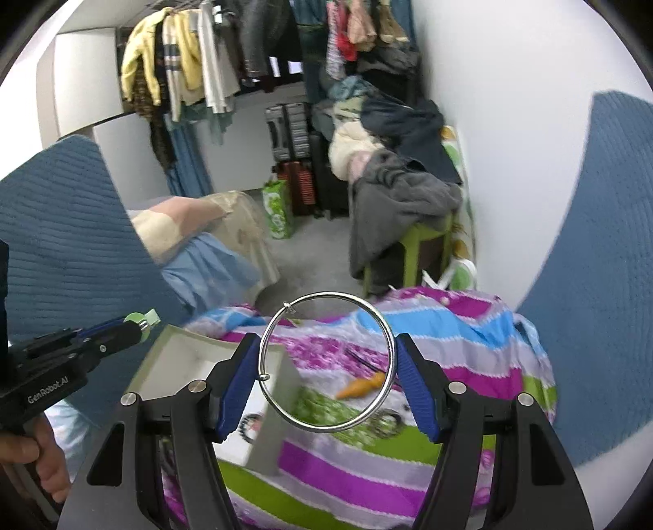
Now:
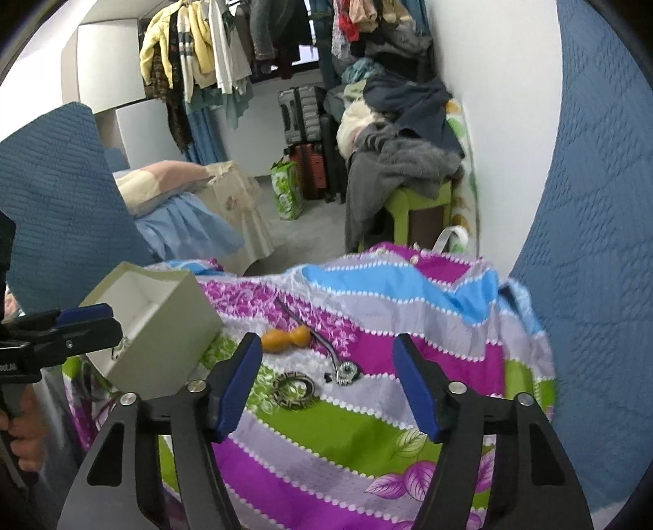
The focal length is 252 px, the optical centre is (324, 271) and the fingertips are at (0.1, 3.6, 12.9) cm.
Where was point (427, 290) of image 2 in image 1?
[461, 328]
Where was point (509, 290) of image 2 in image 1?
[522, 326]
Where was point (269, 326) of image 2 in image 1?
[350, 376]
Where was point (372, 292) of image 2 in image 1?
[421, 334]
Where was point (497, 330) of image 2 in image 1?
[516, 356]
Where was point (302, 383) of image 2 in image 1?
[390, 416]
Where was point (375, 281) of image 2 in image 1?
[421, 324]
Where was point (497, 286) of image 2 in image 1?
[512, 323]
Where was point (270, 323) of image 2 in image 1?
[349, 373]
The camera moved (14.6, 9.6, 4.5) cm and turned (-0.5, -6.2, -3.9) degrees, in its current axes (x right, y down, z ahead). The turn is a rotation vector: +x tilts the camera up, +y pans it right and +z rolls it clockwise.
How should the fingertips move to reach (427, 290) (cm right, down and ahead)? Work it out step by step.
Same point in image 1: (461, 328)
Lens distortion: too large to triangulate
Depth ≈ 33.4 cm
Right of the camera ≈ 14.6 cm
Down from the camera ≈ 2.7 cm
From the fingertips = (right, down, depth) - fingertips = (14.6, 2.7, 33.4) - (0.1, 3.6, 12.9) = (14.5, -0.9, 20.5) cm
If I closed now, would that point be between the fingertips? no
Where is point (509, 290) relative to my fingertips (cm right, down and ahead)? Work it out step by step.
Same point in image 1: (522, 326)
Lens distortion: too large to triangulate
Depth ≈ 24.9 cm
Right of the camera ≈ 23.0 cm
Down from the camera ≈ 2.3 cm
From the fingertips = (right, down, depth) - fingertips = (23.0, 2.3, 24.9) - (0.1, 3.6, 12.9) = (22.9, -1.3, 12.0) cm
If I closed now, would that point be between the fingertips? no
